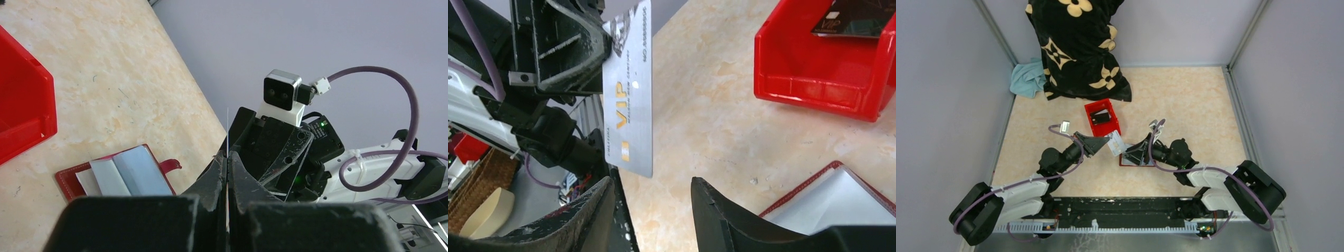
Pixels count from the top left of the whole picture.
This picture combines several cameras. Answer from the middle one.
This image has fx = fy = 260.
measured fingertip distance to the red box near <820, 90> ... 18.2 cm
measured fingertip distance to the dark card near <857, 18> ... 27.8 cm
